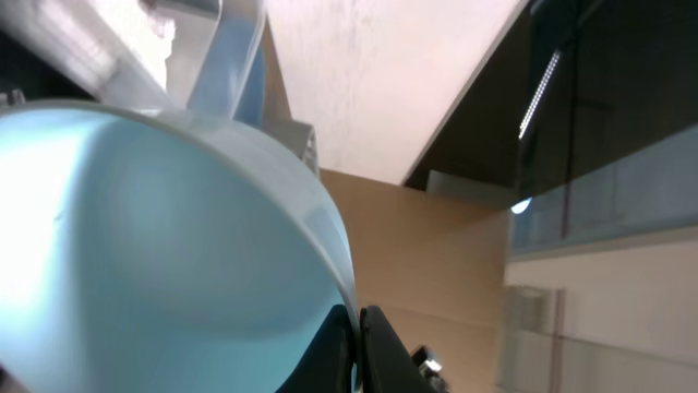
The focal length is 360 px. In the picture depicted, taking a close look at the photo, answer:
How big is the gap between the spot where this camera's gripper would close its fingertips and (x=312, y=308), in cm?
4.2

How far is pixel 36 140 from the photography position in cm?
9.1

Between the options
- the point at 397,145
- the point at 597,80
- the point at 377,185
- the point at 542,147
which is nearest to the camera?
the point at 397,145

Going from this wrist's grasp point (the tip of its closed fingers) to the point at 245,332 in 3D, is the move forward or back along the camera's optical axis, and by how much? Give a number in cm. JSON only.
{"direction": "forward", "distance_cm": 4.6}

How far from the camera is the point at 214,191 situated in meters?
0.122

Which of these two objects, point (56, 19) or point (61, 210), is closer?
point (61, 210)

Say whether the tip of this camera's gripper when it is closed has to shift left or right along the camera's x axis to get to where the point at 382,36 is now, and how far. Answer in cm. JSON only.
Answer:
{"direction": "right", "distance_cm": 5.0}

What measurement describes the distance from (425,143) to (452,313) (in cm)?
60.5

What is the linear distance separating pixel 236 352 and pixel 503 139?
54.19 inches

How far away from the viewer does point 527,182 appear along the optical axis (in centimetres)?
270.9

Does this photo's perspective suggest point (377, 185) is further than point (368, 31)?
Yes

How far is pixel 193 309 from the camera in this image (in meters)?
0.141

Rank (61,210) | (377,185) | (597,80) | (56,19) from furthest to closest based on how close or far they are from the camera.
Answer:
1. (597,80)
2. (377,185)
3. (56,19)
4. (61,210)

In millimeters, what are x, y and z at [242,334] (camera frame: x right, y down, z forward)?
(-44, 55, 141)

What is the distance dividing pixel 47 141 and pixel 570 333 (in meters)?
2.704

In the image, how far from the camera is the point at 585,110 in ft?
7.465

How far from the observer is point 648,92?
192.8 cm

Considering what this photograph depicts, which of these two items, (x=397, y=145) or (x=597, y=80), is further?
(x=597, y=80)

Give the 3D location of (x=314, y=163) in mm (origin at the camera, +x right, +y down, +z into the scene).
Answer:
(-89, -81, 847)

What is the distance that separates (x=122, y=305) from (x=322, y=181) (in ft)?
3.726

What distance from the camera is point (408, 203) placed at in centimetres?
125.6

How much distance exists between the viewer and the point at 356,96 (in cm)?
76.2

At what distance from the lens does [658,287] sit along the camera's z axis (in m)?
1.756

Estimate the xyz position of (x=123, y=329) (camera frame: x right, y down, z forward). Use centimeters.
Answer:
(-8.5, 4.9, 13.1)

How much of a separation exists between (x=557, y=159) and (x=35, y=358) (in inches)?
110.98

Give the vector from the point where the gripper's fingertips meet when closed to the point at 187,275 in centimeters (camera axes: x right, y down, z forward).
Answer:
(-6.3, -0.3, 4.1)

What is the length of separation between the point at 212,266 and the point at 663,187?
7.527 ft
